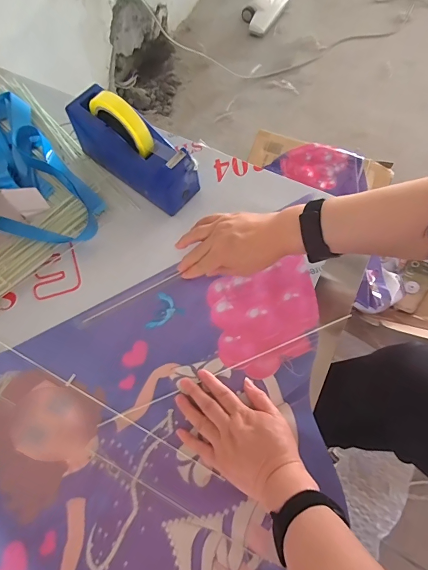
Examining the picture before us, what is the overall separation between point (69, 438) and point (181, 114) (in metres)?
1.080

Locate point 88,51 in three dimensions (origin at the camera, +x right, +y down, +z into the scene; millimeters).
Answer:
(-334, -621, 967)

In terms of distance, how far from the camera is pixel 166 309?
20.20 inches

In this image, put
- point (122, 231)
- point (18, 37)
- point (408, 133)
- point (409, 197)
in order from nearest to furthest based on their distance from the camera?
point (409, 197) → point (122, 231) → point (18, 37) → point (408, 133)

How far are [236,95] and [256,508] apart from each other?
1232 mm

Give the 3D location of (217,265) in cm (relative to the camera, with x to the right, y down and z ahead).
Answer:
(0.4, -2.5, 47.8)

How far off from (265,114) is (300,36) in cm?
34.8

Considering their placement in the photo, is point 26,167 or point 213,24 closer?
point 26,167

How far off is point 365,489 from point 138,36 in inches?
55.36

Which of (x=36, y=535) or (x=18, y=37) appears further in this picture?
(x=18, y=37)

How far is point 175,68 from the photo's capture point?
1.273 metres

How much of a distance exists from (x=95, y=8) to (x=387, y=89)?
37.56 inches

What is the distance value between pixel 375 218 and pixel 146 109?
1.048m

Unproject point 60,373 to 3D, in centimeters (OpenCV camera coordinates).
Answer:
(-20.2, 11.6, 47.7)

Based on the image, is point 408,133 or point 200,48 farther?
point 200,48

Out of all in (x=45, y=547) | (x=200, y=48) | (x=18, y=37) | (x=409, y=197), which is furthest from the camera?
(x=200, y=48)

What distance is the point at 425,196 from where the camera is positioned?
1.139 ft

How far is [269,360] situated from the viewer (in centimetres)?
47.7

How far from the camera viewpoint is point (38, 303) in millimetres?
519

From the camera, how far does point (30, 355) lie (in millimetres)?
486

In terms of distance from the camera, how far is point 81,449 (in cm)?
44.6

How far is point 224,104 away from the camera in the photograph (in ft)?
4.077

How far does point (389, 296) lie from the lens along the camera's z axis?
872mm
